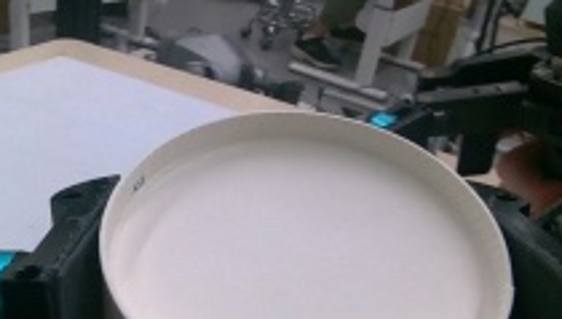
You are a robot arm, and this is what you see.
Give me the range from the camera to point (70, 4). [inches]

It's 52.8 in away.

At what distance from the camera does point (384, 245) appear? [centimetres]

It's about 9.1 cm away.

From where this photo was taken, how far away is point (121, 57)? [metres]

About 0.667 m from the camera.

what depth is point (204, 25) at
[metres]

Depth: 3.376 m.

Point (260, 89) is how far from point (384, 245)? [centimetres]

I'd say 200.5 cm.

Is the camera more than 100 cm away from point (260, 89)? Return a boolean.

true

